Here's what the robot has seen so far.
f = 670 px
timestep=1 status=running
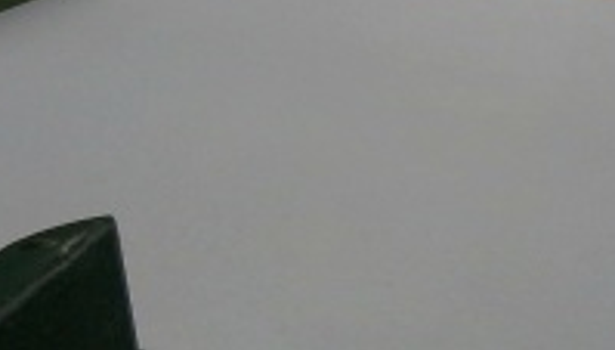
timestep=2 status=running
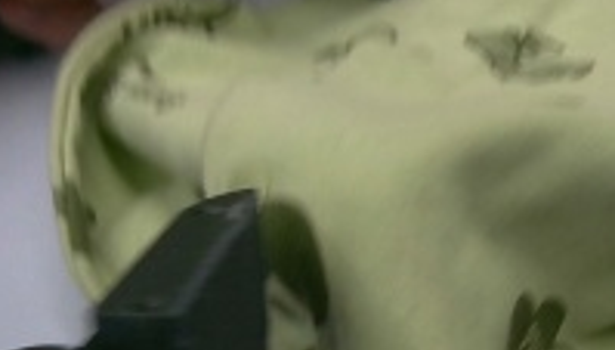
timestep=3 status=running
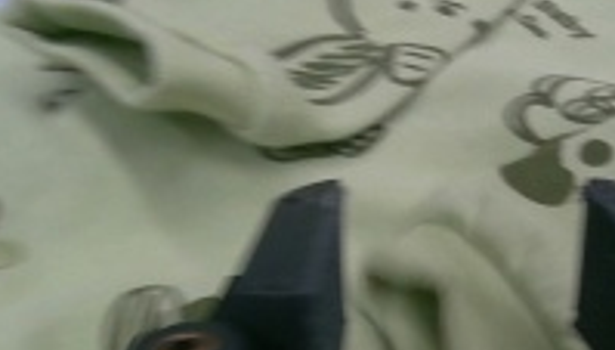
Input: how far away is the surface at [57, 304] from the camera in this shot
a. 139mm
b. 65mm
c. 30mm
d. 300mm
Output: a
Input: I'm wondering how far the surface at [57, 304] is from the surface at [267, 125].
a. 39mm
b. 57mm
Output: b
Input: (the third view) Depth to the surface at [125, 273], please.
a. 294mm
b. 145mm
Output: b
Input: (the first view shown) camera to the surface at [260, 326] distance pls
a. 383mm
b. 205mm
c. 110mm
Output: b
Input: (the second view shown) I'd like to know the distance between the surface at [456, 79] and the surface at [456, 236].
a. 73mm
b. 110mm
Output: b
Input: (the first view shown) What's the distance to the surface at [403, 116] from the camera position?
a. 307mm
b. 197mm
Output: a
